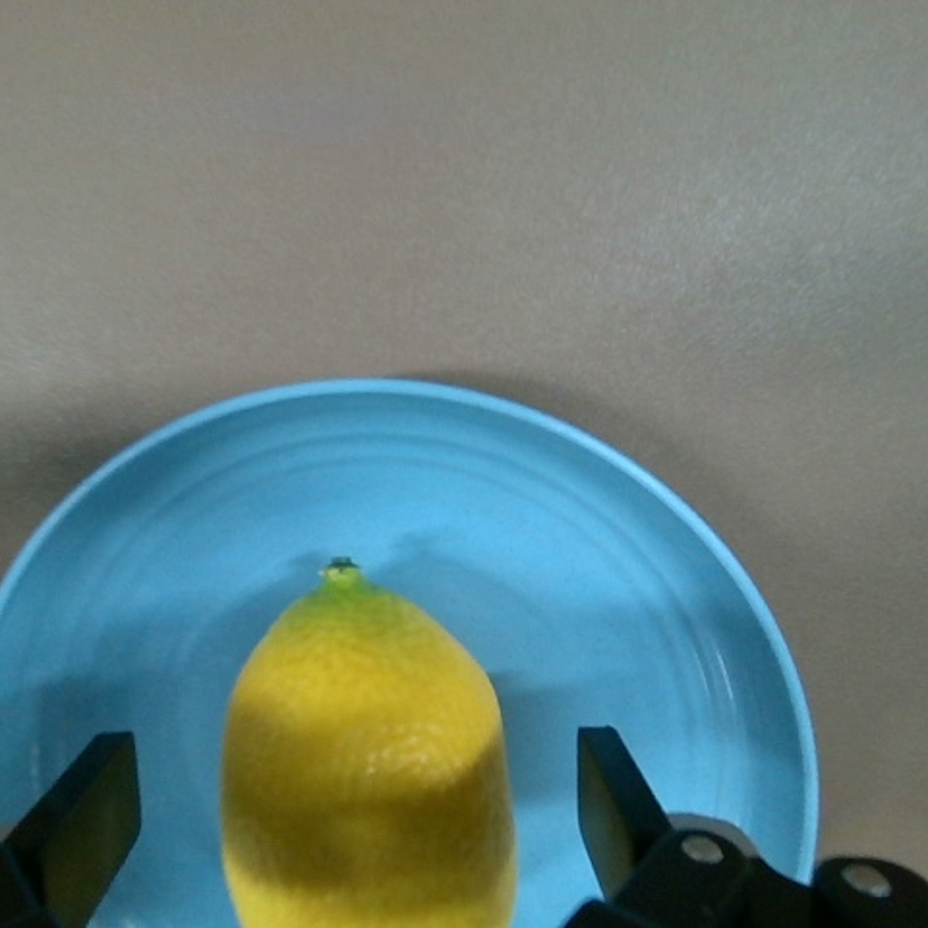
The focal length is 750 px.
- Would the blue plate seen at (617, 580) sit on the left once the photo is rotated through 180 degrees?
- Yes.
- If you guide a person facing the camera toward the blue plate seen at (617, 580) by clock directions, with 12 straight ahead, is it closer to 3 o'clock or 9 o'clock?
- 9 o'clock.
